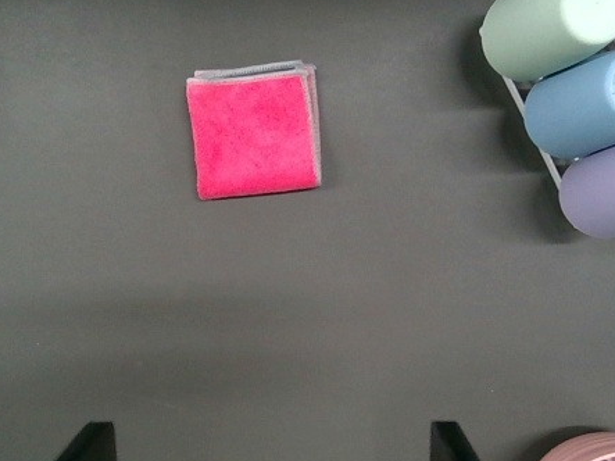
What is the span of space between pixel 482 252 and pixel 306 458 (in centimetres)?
29.9

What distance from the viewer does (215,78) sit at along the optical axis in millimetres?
521

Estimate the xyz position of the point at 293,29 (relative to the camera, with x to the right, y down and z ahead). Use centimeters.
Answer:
(-1.3, -19.2, 52.0)

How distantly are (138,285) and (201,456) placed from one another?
0.208 metres

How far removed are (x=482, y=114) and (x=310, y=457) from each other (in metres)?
0.410

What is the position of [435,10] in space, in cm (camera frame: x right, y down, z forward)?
(12.1, -20.8, 51.7)

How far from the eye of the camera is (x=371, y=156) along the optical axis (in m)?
0.540

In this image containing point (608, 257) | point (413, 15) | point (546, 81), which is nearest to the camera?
point (546, 81)

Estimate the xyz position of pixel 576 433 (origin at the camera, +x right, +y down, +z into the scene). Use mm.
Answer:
(298, 225, 587)

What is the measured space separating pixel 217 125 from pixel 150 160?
0.079 m

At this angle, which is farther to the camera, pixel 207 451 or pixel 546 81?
pixel 207 451

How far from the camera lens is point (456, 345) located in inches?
22.48

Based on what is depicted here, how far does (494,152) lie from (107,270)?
1.360 ft

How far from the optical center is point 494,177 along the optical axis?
0.542 metres

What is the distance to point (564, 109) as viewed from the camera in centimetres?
42.4

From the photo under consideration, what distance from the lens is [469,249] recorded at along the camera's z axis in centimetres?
55.4

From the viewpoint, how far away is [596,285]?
0.560m

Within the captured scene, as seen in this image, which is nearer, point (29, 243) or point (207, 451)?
point (29, 243)

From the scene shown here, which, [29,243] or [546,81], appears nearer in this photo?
[546,81]

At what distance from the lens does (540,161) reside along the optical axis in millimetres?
540

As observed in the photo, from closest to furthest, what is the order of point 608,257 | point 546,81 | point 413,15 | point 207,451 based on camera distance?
point 546,81 < point 413,15 < point 608,257 < point 207,451

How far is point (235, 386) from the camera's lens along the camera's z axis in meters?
0.580

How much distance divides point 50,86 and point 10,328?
0.261 metres
